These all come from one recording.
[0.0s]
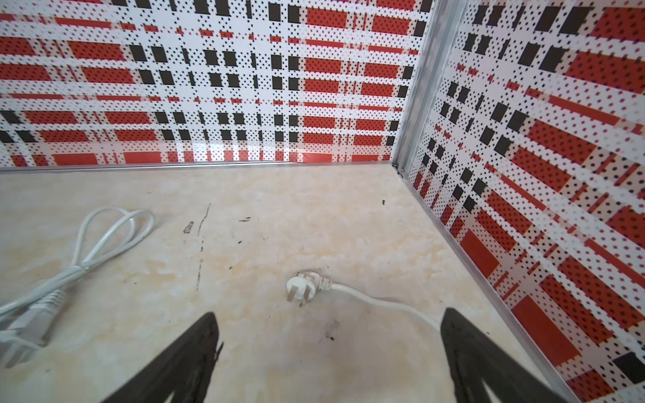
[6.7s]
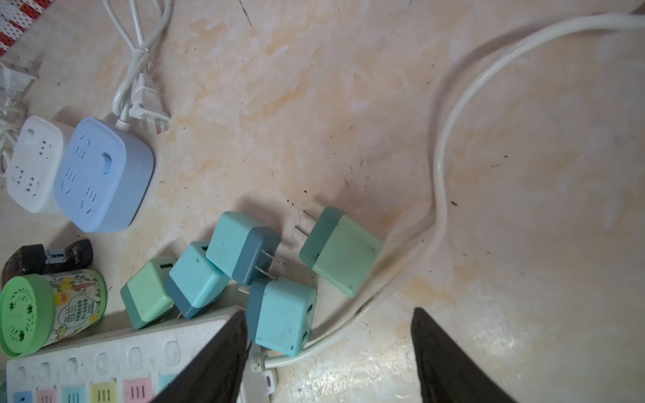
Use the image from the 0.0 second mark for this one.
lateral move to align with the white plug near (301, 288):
Left: 0.024 m.
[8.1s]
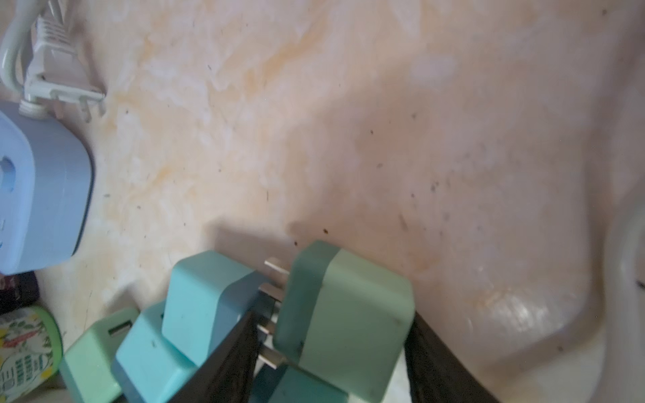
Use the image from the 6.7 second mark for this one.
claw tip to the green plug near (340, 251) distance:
0.056 m.
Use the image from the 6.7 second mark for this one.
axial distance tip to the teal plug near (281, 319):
0.042 m.
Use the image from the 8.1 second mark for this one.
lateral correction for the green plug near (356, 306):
Right.
